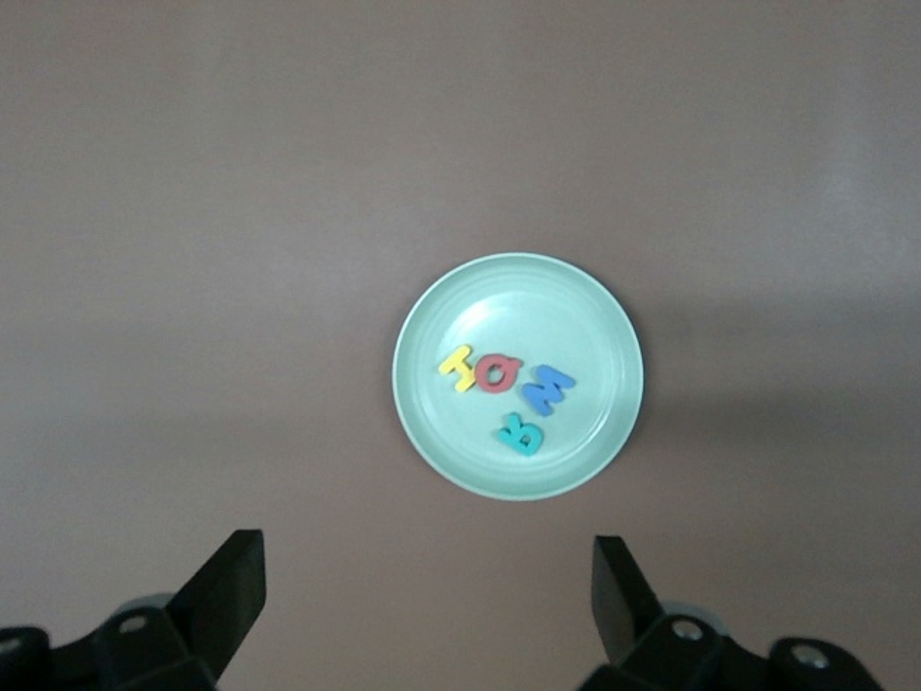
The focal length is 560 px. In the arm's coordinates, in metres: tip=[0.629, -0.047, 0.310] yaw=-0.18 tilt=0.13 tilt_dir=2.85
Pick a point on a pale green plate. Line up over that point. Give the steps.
Pale green plate: at (576, 308)
Going straight down, the gripper lands at: (499, 398)
Gap right in the picture ≈ 0.064 m
Gap up in the picture ≈ 0.074 m
Picture right, in the arm's axes = (cos(yaw), sin(yaw)) = (cos(-0.18), sin(-0.18)) = (0.984, -0.179)
Picture up, in the arm's axes = (-sin(yaw), cos(yaw)) = (0.179, 0.984)
Move = gap right · picture right + gap up · picture up = 0.064 · (0.984, -0.179) + 0.074 · (0.179, 0.984) = (0.076, 0.061) m
Target = tip + move = (0.629, -0.047) + (0.076, 0.061) = (0.705, 0.014) m
Length of the move = √(0.076² + 0.061²) = 0.097 m
Lined up before moving (within 0.02 m)? 0.097 ≥ 0.02, so no
